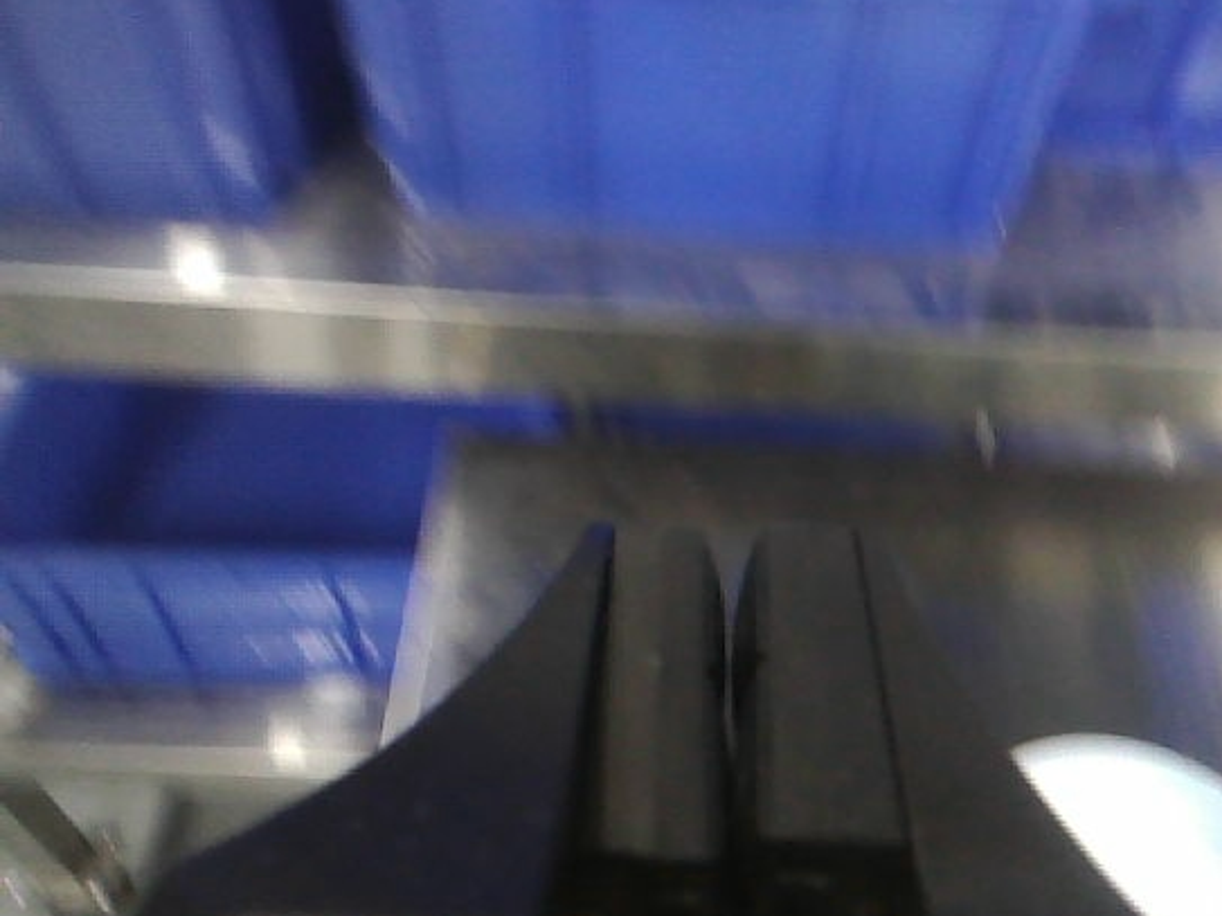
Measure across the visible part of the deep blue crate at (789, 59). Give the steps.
Real span ≈ 31.9 cm
Edge pixels: (356, 59), (1072, 59)
Span in pixels = 1072 − 356 = 716 px
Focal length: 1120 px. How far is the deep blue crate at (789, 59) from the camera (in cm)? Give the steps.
Distance = focal length × real span / span in pixels = 1120 × 31.9 / 716 = 49.9 cm
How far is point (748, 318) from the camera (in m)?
0.523
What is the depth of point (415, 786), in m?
0.074
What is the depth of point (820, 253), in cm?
56.3
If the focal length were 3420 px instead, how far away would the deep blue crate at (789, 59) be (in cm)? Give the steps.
Distance = focal length × real span / span in pixels = 3420 × 31.9 / 716 = 152.4 cm
